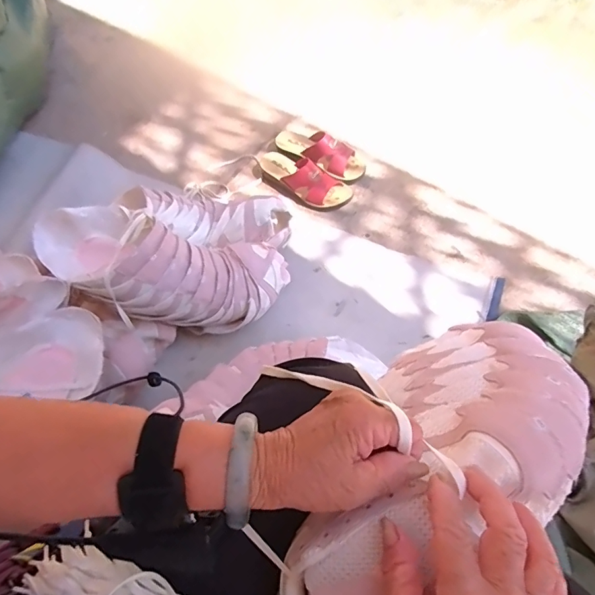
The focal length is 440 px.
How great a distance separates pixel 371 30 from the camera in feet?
4.466

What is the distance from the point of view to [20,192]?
104.9 centimetres

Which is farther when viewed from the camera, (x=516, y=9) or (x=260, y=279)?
(x=516, y=9)

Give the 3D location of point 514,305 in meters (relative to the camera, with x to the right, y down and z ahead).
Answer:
(0.431, 0.016, 0.865)

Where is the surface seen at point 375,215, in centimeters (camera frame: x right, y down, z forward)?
(17.3, -18.3, 97.3)

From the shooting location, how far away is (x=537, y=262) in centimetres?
89.9

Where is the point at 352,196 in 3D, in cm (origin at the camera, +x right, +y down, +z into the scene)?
(12.4, -22.6, 97.9)

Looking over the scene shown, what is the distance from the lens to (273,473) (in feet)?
0.820

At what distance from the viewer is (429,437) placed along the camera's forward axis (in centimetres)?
32.1

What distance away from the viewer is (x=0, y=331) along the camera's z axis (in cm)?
65.0

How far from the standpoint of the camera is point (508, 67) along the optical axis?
4.027 ft

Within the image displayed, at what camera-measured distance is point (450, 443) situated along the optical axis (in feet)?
1.001

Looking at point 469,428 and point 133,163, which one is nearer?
point 469,428

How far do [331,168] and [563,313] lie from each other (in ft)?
1.852

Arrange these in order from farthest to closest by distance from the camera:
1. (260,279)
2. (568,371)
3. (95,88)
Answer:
(95,88) → (260,279) → (568,371)

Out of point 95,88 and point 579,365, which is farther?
point 95,88

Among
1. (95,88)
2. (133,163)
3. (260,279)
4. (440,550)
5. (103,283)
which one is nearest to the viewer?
(440,550)

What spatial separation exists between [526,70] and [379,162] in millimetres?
558

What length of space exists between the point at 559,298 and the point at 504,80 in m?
0.711

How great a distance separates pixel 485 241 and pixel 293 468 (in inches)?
32.09

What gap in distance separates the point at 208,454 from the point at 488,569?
0.530ft

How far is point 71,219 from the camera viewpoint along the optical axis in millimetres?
684

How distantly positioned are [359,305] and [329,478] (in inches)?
25.01
